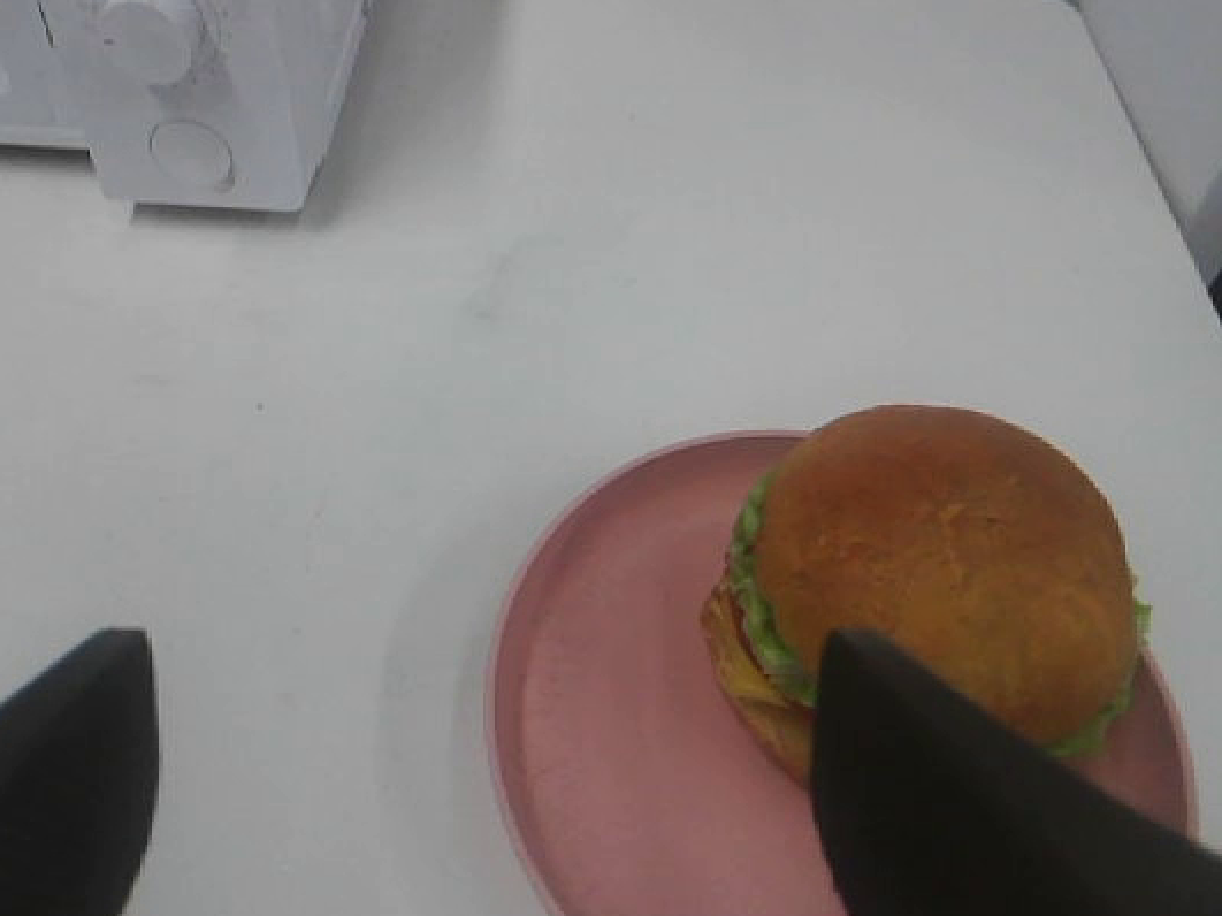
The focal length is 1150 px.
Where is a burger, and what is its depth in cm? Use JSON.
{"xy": [928, 558], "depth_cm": 28.4}
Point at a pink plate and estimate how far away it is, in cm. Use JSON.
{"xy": [606, 730], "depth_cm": 36.7}
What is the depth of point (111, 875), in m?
0.11
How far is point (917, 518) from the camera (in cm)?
29.0
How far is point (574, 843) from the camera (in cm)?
34.4
